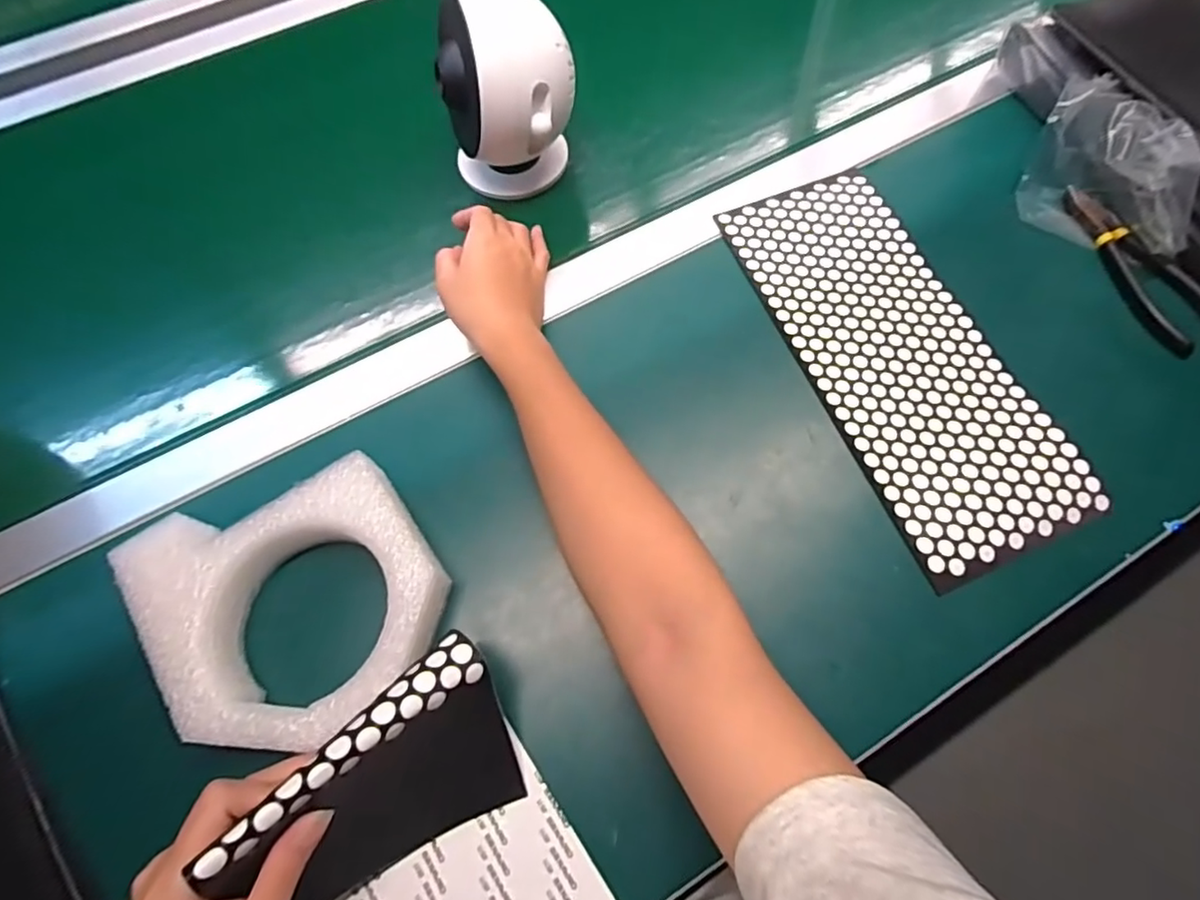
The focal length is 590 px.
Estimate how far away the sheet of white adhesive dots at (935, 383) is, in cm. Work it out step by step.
Edges: (806, 185), (1028, 549)
True span ≈ 30.8 cm
Span in pixels = √((1028 - 806)² + (549 - 185)²) = 426 px
Depth = focal length · true span / span in pixels = 590 · 30.8 / 426 = 42.7 cm
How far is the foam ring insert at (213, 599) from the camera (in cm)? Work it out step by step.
Edges: (149, 669), (435, 556)
True span ≈ 18.0 cm
Span in pixels = √((435 - 149)² + (669 - 556)²) = 308 px
Depth = focal length · true span / span in pixels = 590 · 18.0 / 308 = 34.5 cm
